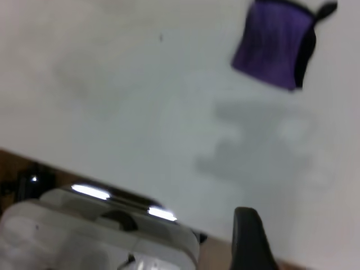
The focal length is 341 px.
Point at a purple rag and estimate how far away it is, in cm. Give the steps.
Pixel: (275, 45)
Endpoints: (246, 20), (315, 47)
Apparent span = √((315 − 246)² + (47 − 20)²) = 74 px
Physical span ≈ 10.4 cm
Distance = focal length × physical span / apparent span = 341 × 10.4 / 74 = 47.9 cm
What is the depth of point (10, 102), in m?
0.545
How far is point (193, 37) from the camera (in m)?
0.504
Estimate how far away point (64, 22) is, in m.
0.526
